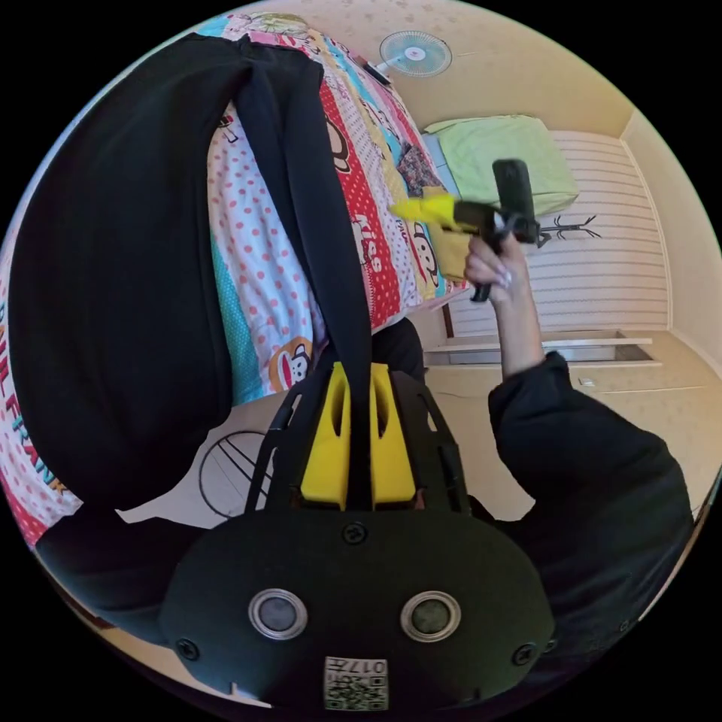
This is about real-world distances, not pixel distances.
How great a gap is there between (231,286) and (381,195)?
15.31 inches

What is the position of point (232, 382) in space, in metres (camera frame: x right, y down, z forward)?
(-0.167, 0.017, 0.241)

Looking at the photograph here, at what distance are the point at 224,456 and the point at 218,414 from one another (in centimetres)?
95.3

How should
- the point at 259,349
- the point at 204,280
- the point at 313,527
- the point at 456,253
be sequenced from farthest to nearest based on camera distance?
1. the point at 456,253
2. the point at 259,349
3. the point at 204,280
4. the point at 313,527

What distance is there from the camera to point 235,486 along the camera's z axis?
36.85 inches

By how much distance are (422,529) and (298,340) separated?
28.9 cm

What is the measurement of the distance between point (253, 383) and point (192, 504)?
109.6 cm

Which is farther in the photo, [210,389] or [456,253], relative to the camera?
[456,253]

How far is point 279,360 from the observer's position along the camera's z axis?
11.59 inches

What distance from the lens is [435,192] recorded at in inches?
23.63

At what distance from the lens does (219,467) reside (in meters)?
0.892

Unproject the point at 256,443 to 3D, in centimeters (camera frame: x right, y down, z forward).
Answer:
(-58.6, 40.7, 104.1)

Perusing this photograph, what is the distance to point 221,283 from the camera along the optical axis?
197 mm

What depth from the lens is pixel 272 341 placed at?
0.276m

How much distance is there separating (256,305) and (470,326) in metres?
2.497

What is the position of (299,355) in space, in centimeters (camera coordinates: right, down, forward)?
(-9.4, -2.0, 30.8)

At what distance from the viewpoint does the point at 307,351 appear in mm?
310

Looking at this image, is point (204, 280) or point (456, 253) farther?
point (456, 253)

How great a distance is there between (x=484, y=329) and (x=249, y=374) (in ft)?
8.175

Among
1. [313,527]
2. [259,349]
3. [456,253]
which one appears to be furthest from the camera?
[456,253]

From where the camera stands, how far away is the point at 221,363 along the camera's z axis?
0.207m

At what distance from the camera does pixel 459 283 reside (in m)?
0.866

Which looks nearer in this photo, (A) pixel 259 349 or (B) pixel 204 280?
(B) pixel 204 280
